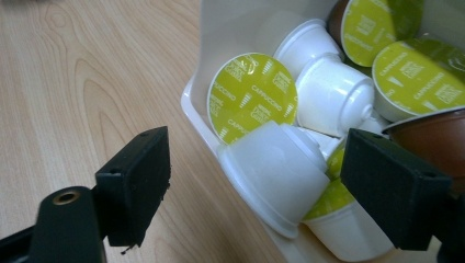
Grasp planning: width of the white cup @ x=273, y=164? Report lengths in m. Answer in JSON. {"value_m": 0.041}
